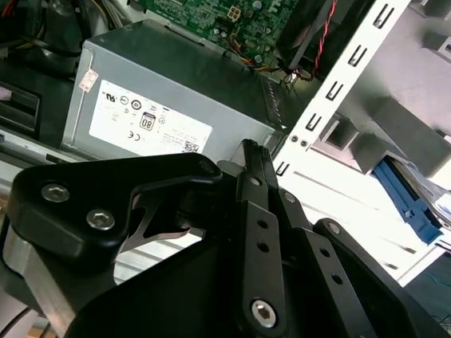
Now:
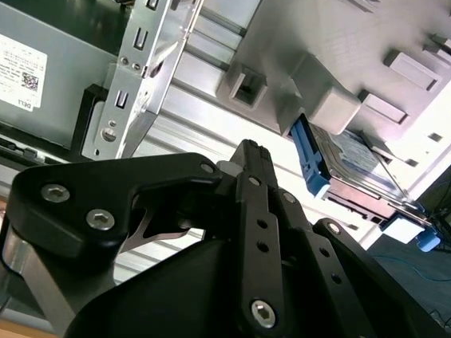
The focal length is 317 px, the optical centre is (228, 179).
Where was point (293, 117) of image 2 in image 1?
[377, 158]
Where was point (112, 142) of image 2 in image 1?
hidden
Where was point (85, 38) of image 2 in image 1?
[246, 113]
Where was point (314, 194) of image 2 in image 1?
[428, 243]
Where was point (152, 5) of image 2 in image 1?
[331, 97]
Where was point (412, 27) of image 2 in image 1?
out of view
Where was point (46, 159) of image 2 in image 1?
hidden
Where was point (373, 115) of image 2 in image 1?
hidden
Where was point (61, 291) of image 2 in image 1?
on the gripper
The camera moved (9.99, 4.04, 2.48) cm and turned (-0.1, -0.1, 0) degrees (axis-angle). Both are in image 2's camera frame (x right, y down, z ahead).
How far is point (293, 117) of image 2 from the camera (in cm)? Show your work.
In image 1: (377, 158)
Lens distortion: small
Corrected for the turn = (377, 158) rotated by (0.1, 0.1, 0) degrees = (378, 157)
Parallax in x = 378 - 293 = 85 px
Pixels from centre = 378 - 228 = 150 px
Depth = (focal length × move right - pixels from centre × move ahead) / parallax = (317 × 9.99 - 150 × 2.48) / 85 = (3166.83 - 372) / 85 = 2794.83 / 85 = 32.9 cm
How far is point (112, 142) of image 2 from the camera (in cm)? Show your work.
In image 1: hidden, so can't triangulate
Depth by eye ≈ 20.4 cm
